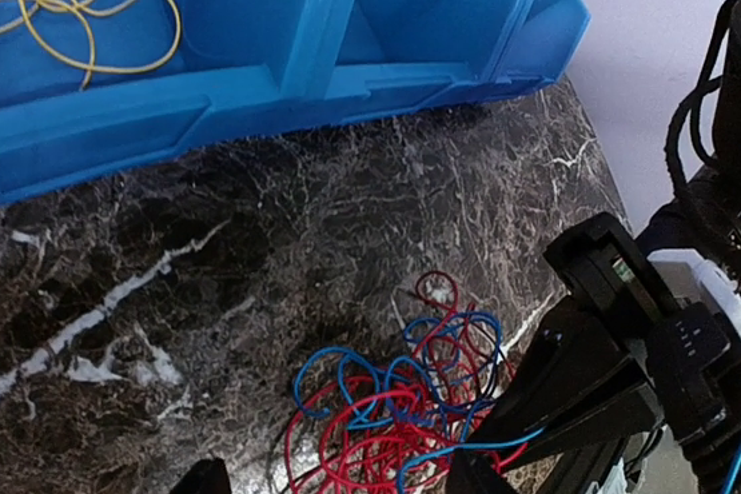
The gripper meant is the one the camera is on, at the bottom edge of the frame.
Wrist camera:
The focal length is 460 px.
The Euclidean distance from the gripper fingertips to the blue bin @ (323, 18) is fourteen centimetres.
